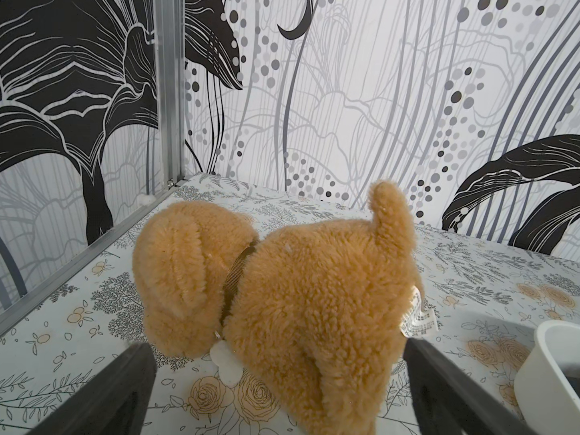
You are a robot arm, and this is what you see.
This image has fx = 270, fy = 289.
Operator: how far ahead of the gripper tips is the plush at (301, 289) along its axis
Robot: 67 mm
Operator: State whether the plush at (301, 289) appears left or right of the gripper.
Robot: right
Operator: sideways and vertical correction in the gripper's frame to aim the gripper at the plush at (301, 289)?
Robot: right: 17 mm, then down: 38 mm
